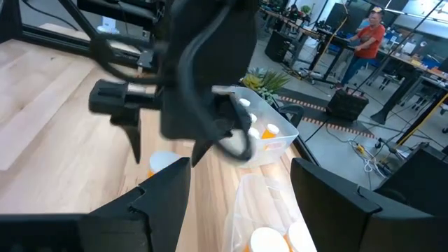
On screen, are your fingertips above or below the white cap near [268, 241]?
above
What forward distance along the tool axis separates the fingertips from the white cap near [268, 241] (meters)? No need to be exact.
0.09 m
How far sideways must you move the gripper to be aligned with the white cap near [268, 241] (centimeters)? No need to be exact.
4 cm to the right
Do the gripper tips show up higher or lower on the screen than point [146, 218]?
higher
